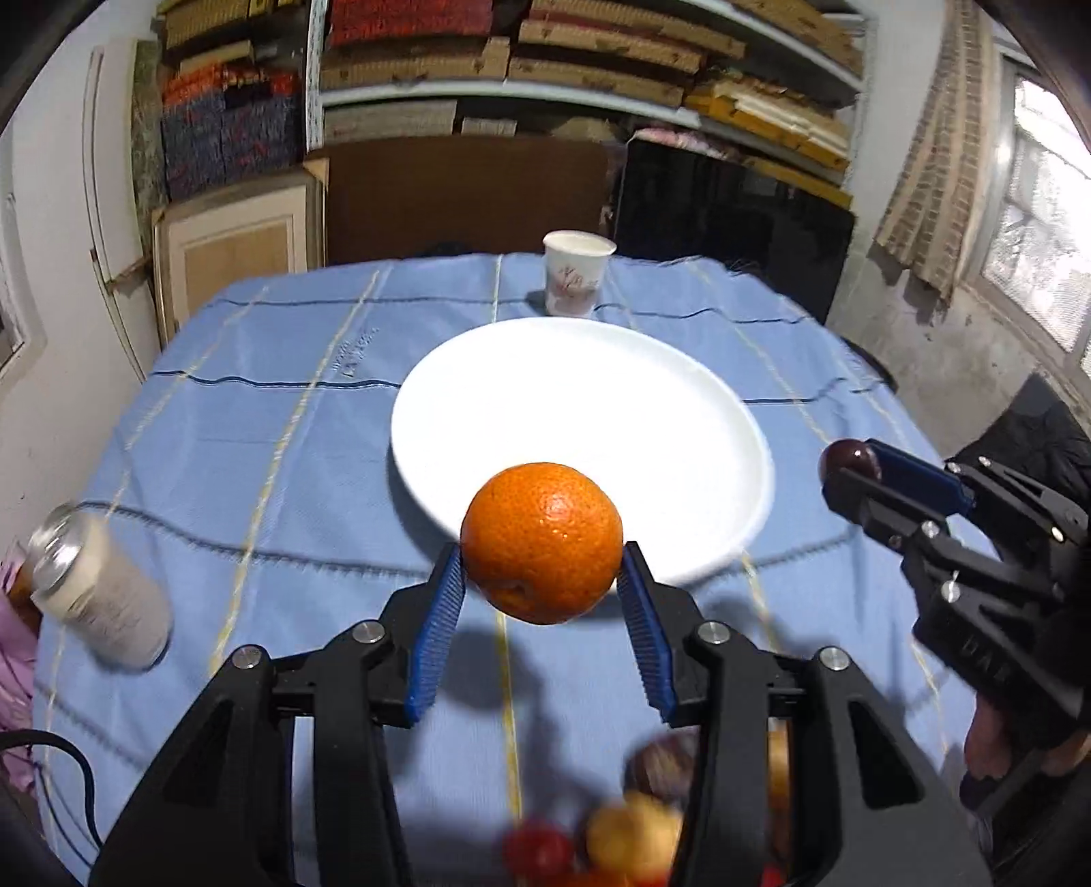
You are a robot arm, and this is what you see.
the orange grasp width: 43 millimetres
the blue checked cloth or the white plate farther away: the white plate
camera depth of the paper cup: 389 millimetres
